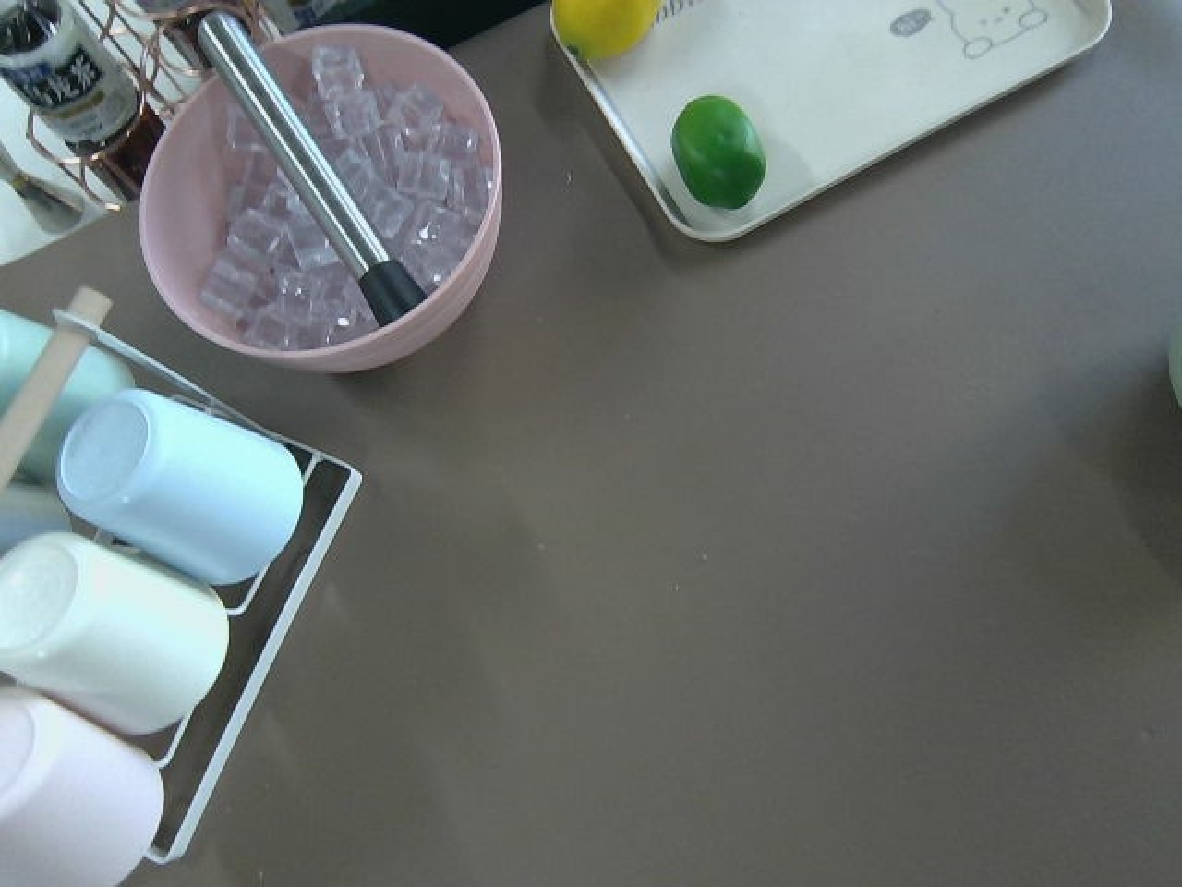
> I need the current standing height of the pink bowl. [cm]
8 cm.
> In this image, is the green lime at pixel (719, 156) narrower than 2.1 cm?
Nope.
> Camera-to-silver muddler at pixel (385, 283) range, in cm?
45 cm.
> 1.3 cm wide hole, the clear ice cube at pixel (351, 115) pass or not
Nope.
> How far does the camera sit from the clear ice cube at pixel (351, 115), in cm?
51 cm.
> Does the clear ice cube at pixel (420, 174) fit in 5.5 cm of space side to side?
Yep.
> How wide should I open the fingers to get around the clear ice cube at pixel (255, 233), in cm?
3 cm.
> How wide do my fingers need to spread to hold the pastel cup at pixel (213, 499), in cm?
7 cm.
